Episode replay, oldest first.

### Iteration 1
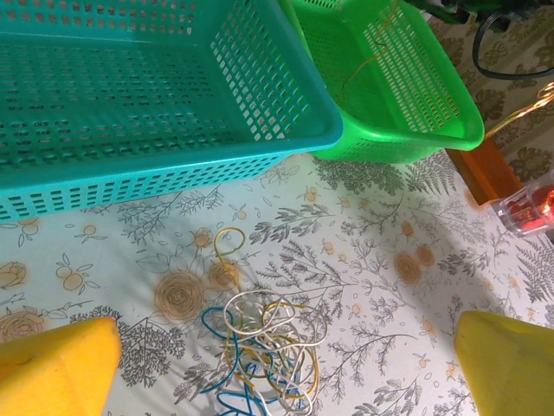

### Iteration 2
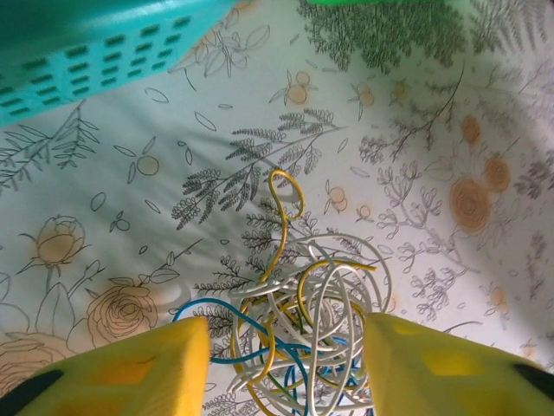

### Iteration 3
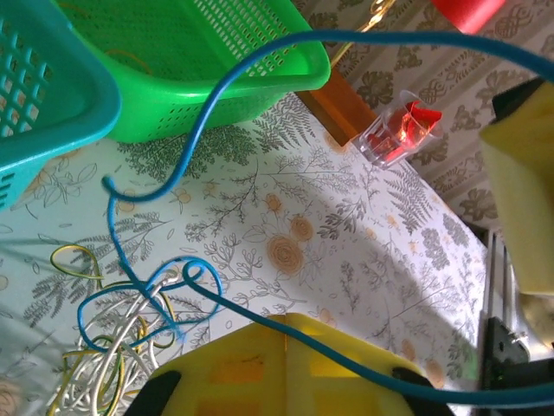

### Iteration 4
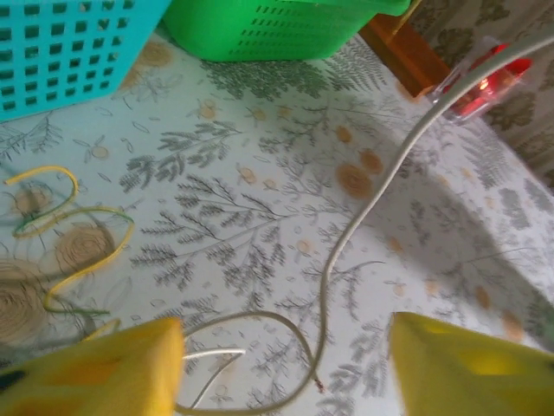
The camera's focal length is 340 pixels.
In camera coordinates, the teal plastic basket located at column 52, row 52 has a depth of sixteen centimetres.
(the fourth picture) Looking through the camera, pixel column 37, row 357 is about fifteen centimetres away.
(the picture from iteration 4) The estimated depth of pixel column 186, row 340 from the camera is eighteen centimetres.
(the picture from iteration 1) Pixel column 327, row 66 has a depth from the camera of fifty-one centimetres.
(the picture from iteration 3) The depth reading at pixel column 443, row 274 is forty-five centimetres.
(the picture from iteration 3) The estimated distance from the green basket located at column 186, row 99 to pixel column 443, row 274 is forty centimetres.
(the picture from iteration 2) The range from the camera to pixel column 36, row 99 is eleven centimetres.
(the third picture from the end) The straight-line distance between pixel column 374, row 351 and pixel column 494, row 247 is twenty centimetres.
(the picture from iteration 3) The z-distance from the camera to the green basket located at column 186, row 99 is twenty-one centimetres.
